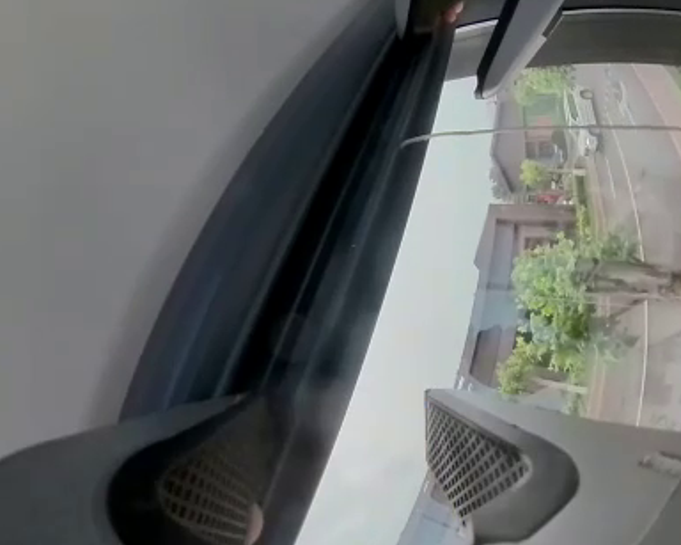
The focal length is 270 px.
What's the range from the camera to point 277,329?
99 millimetres
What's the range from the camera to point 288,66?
225 millimetres
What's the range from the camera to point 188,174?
174 millimetres
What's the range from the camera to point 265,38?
199 millimetres
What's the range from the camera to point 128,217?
146 millimetres
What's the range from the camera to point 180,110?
160 millimetres
